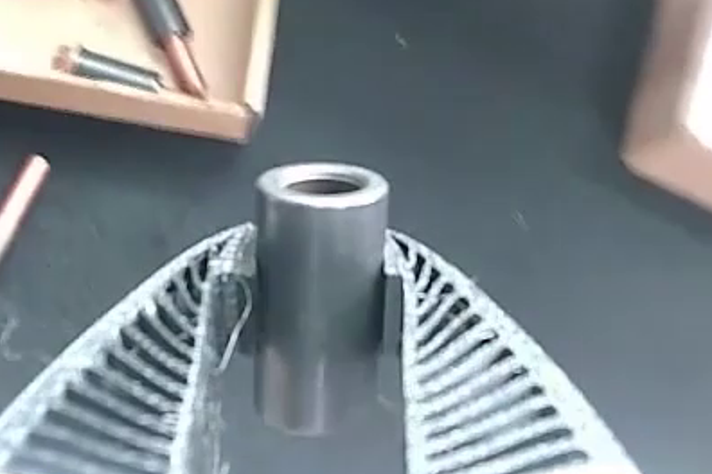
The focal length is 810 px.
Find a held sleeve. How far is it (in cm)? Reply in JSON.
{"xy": [322, 336], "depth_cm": 12.6}
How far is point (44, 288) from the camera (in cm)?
32.6
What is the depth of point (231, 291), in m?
0.125
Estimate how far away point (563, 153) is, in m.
0.405
